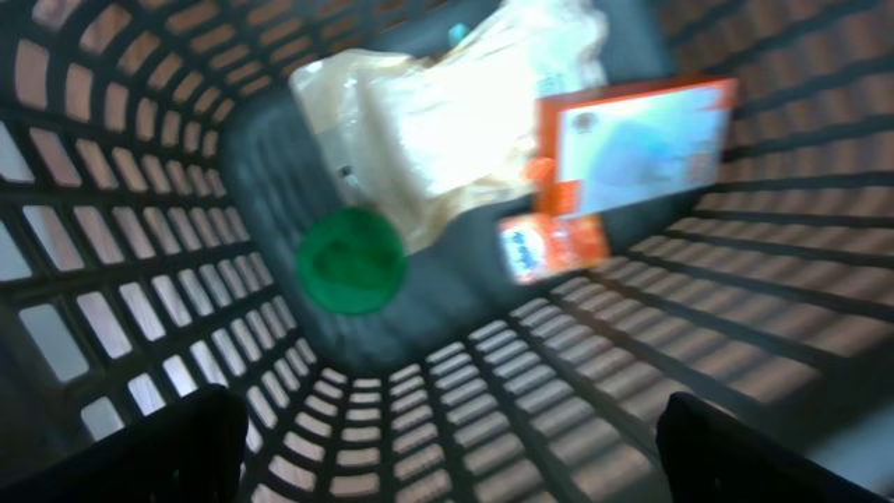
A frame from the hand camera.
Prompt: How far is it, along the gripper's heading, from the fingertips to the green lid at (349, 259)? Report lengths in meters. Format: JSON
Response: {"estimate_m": 0.170}

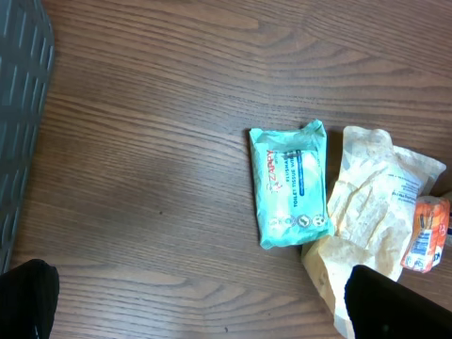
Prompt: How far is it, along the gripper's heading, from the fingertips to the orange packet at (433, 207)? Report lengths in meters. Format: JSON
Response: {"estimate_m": 0.189}

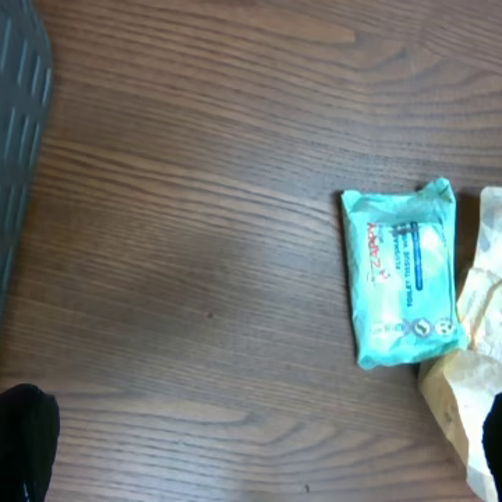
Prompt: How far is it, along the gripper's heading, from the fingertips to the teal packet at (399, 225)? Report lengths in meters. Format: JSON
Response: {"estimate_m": 0.212}

